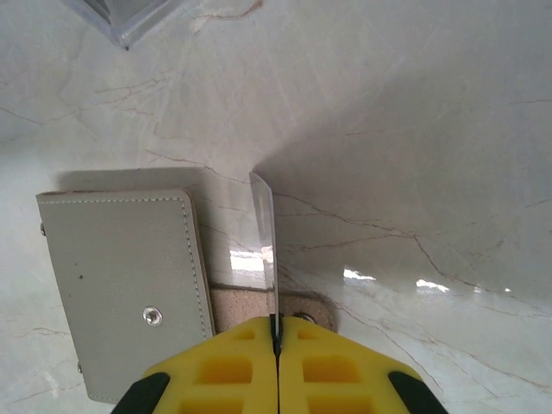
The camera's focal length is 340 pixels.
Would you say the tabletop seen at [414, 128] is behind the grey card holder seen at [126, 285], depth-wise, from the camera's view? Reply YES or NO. NO.
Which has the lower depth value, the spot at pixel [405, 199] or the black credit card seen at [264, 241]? The spot at pixel [405, 199].
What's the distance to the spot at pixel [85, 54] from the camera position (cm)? 13.4 centimeters.
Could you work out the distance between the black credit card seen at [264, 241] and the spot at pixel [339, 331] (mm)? 44 millimeters.
